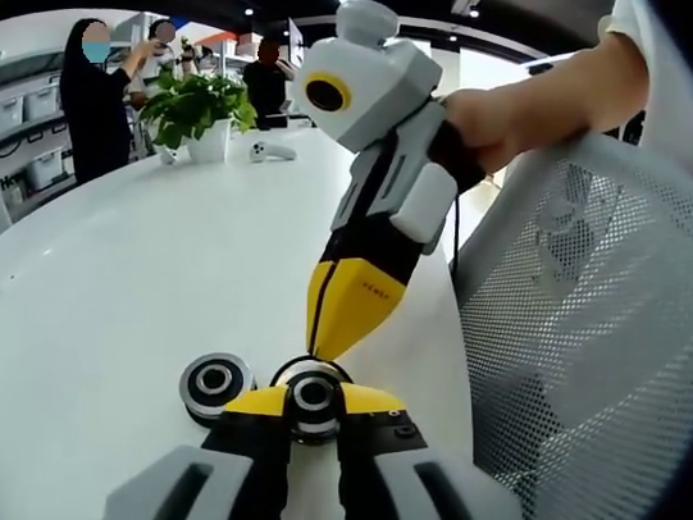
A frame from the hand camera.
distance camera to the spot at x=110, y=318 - 0.16m
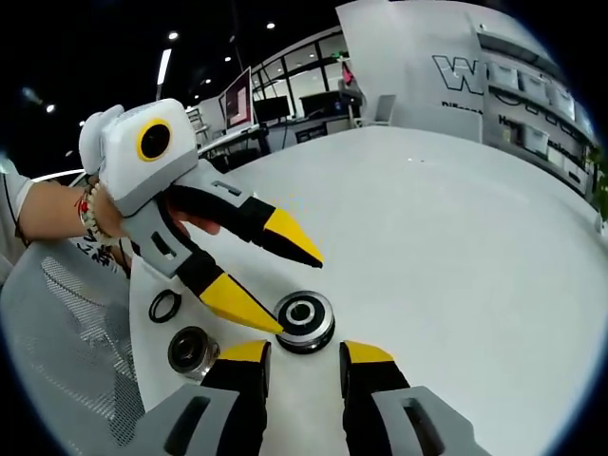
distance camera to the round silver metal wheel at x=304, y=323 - 0.12m
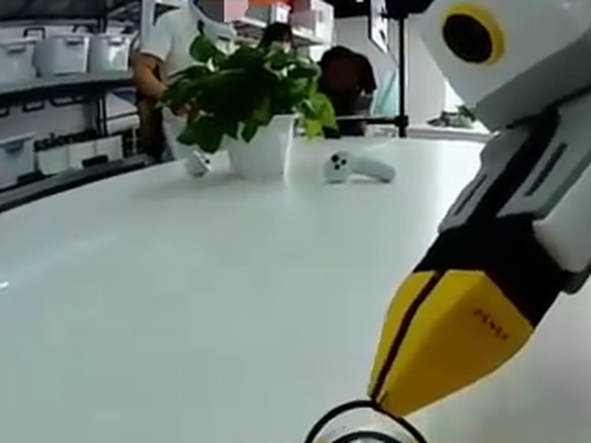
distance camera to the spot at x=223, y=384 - 0.19m
